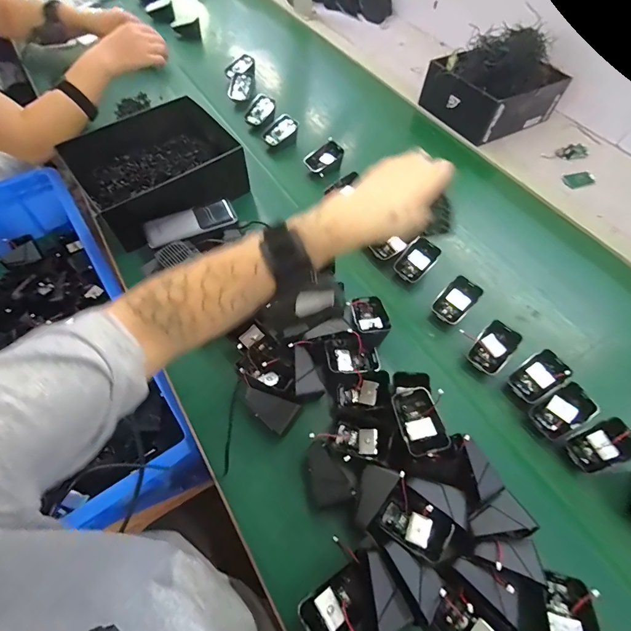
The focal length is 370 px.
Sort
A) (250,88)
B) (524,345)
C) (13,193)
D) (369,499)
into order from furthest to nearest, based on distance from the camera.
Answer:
1. (250,88)
2. (13,193)
3. (524,345)
4. (369,499)

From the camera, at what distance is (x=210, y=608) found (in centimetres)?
38.6

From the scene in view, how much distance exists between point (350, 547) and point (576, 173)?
0.777 m

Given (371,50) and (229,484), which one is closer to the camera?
(229,484)

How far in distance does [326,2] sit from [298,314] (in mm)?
1226

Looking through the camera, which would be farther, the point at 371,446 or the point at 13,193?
the point at 13,193

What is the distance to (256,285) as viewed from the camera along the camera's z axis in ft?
1.025

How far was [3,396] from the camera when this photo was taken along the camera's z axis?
0.651 ft

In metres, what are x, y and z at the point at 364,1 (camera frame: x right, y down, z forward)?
(0.147, -0.942, 1.095)

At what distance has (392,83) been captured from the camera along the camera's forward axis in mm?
898

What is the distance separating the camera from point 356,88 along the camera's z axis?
1280 millimetres

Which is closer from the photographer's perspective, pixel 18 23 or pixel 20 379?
pixel 20 379

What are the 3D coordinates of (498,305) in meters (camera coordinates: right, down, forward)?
(0.270, -0.014, 0.538)

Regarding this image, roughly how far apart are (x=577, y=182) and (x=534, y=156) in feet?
0.327

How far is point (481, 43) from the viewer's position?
69.3 centimetres

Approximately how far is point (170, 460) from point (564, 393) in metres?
0.478

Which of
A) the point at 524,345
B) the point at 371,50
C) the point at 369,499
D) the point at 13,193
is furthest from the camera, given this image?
the point at 371,50

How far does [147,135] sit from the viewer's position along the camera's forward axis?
2.095ft

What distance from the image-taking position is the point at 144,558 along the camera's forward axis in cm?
30.9

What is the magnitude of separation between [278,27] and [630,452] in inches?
58.78

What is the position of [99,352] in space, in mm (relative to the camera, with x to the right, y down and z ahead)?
(-149, 25, 252)

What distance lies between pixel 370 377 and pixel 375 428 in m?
0.060

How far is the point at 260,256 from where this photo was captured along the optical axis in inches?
12.23
